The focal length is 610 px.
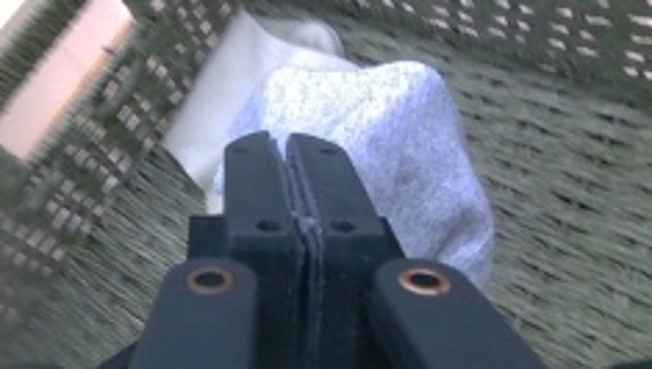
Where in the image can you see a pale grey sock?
[384, 148]

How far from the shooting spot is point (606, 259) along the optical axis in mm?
248

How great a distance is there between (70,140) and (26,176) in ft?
0.082

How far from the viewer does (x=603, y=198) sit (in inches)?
10.11

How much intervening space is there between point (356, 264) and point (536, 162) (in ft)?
0.664

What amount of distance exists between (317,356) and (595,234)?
0.642 feet

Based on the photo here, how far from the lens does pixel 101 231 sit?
0.287 m

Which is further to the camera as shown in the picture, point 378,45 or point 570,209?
point 378,45

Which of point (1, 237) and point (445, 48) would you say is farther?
point (445, 48)

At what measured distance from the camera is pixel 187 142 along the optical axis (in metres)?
0.283

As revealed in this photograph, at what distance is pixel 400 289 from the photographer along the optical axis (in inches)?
2.86

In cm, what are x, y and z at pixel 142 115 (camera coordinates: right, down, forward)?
(-8.9, -3.4, 28.4)

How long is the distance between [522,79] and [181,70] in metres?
0.160

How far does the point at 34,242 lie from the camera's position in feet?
0.842

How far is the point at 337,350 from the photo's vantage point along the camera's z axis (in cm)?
8.5

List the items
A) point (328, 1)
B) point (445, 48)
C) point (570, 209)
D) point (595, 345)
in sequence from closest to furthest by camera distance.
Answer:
point (595, 345)
point (570, 209)
point (445, 48)
point (328, 1)

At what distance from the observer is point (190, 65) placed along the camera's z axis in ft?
0.980

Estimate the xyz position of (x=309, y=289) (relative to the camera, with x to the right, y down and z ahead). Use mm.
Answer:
(-3, 14, 85)
